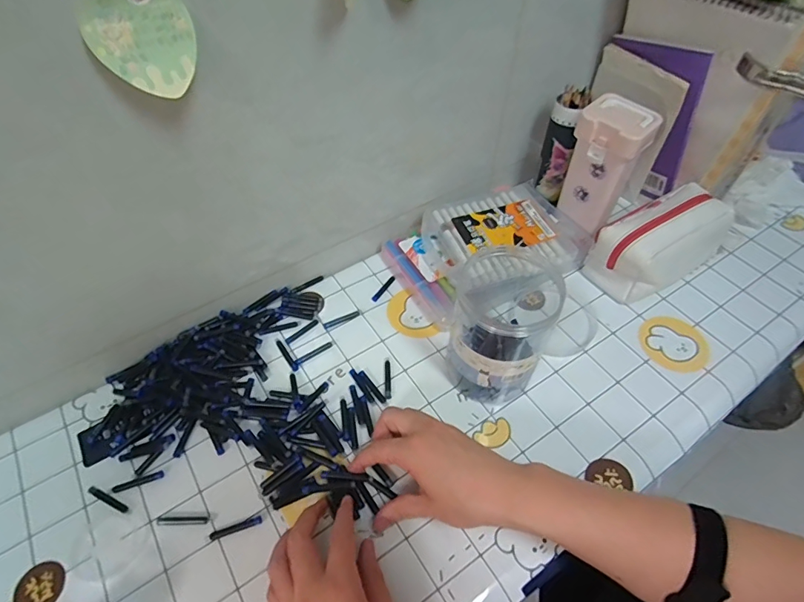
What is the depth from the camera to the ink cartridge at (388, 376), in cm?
52.0
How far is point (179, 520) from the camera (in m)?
0.419
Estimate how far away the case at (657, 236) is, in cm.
60.4
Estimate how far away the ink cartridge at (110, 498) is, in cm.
43.8
